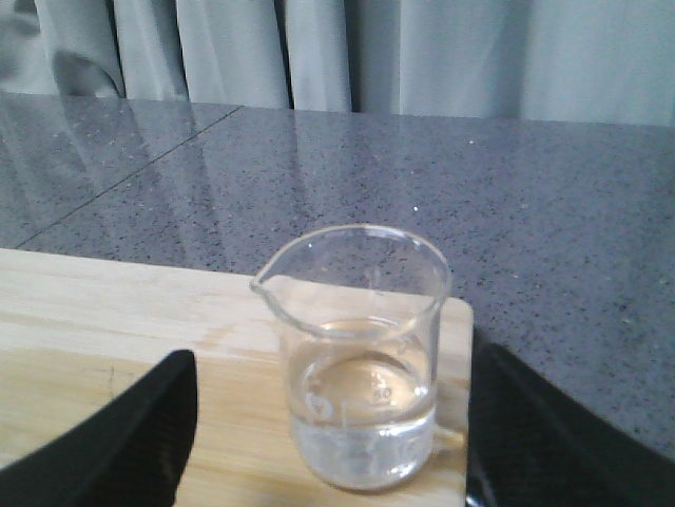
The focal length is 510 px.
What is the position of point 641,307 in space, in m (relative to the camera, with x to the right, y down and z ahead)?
(0.136, 0.030, 0.237)

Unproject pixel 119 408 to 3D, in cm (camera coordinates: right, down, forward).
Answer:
(-3.7, 2.7, 8.6)

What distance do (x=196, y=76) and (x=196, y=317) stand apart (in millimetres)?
410

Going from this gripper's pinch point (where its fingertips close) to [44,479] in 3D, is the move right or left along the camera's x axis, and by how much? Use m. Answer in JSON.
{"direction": "left", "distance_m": 0.039}

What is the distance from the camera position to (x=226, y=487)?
149 millimetres

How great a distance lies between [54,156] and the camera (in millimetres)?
447

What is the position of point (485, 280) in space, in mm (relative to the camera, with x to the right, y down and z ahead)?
(73, 19, 261)

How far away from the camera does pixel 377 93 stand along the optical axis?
0.517m

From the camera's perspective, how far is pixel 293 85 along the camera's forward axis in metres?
0.534

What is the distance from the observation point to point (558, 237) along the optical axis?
0.964ft

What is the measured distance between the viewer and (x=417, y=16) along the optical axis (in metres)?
0.451

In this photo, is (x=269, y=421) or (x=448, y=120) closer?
(x=269, y=421)

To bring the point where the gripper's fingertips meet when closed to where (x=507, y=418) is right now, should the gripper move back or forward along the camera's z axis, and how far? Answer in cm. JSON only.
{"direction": "back", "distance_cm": 2.1}

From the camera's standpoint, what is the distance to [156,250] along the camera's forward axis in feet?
0.995

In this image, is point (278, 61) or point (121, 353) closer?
point (121, 353)

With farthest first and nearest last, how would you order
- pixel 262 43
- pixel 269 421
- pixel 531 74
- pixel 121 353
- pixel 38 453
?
pixel 262 43, pixel 531 74, pixel 121 353, pixel 269 421, pixel 38 453

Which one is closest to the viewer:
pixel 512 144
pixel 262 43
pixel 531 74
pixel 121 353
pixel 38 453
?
pixel 38 453

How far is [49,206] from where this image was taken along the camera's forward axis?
36.1cm

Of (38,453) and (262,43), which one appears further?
(262,43)

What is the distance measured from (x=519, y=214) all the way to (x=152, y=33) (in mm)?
430

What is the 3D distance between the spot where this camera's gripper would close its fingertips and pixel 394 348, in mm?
18

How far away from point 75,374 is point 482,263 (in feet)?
0.640

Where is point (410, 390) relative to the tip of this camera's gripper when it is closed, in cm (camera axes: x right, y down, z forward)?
(1.8, 0.7, 1.9)

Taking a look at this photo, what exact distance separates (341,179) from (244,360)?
210 millimetres

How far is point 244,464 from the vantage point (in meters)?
0.156

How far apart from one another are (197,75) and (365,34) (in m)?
0.188

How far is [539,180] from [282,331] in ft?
0.943
